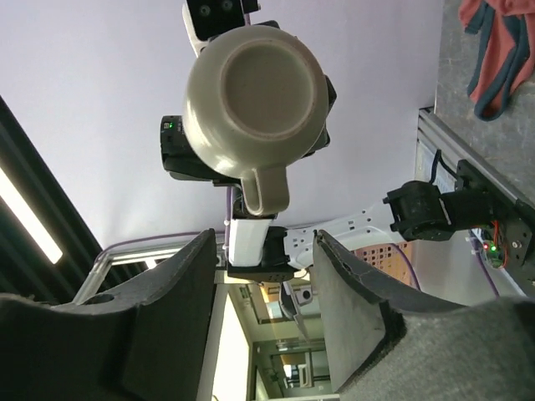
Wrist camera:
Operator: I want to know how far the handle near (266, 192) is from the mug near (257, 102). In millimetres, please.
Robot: The Euclidean distance from the handle near (266, 192) to the mug near (257, 102) measures 37 mm.
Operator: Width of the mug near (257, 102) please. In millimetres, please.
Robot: The real-world width of the mug near (257, 102) is close to 56 mm.
